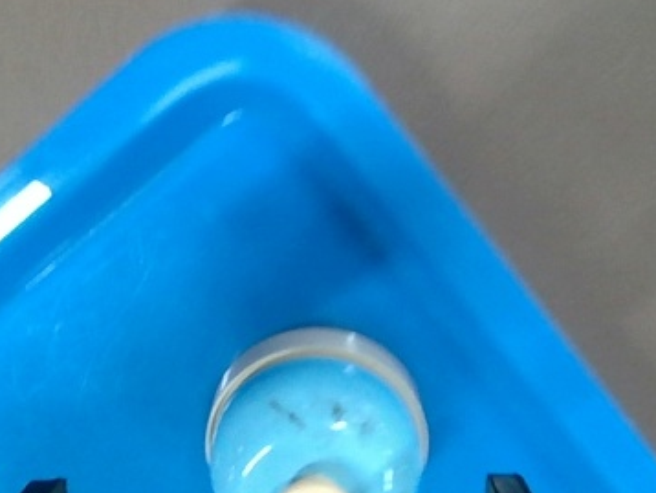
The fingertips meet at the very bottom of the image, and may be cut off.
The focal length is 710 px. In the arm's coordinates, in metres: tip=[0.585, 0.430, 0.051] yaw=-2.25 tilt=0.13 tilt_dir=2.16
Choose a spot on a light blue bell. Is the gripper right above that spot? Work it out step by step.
Light blue bell: pixel (321, 440)
Going straight down, the gripper lands at: (283, 444)
Gap right in the image ~ 0.009 m
Gap up in the image ~ 0.001 m
Image right, in the arm's axes = (cos(yaw), sin(yaw)) = (cos(-2.25), sin(-2.25)) = (-0.628, -0.778)
Image up, in the arm's axes = (-sin(yaw), cos(yaw)) = (0.778, -0.628)
Move = gap right * image right + gap up * image up = 0.009 * (-0.628, -0.778) + 0.001 * (0.778, -0.628) = (-0.005, -0.008) m
Target = tip + move = (0.585, 0.430) + (-0.005, -0.008) = (0.580, 0.422) m
Length of the move = sqrt((-0.005)**2 + (-0.008)**2) = 0.009 m
Lined up (within 0.02 m)? 0.009 < 0.02, so yes
